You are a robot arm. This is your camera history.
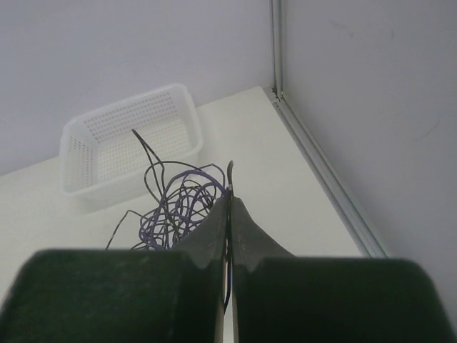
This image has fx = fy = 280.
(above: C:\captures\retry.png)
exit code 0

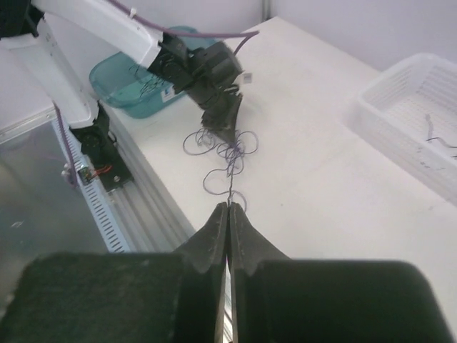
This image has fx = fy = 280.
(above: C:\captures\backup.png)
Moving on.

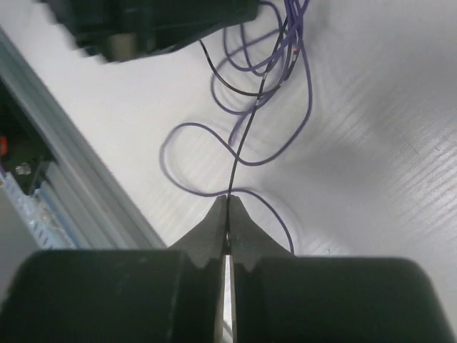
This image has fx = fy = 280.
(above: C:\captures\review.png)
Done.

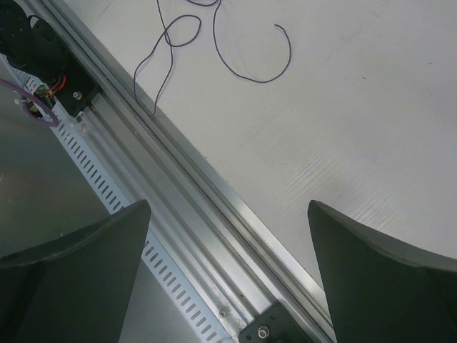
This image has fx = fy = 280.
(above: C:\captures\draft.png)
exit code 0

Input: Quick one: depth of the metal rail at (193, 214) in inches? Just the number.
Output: 15
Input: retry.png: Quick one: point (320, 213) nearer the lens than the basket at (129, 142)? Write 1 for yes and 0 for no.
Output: 1
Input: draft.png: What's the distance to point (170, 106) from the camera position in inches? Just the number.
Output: 16
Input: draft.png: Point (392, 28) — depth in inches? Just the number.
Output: 12
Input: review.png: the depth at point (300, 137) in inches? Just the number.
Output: 6
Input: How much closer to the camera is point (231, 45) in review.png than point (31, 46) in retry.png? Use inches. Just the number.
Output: 17
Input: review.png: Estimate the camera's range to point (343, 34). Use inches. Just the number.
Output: 6
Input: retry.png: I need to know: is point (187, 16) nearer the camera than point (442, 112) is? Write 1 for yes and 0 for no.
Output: 0
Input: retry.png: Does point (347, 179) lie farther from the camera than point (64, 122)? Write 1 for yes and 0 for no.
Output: 0
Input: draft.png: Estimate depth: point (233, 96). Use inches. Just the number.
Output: 15
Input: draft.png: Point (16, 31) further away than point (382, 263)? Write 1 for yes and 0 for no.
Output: 1
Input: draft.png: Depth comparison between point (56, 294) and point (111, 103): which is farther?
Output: point (111, 103)
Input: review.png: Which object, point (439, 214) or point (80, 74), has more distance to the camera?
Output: point (80, 74)
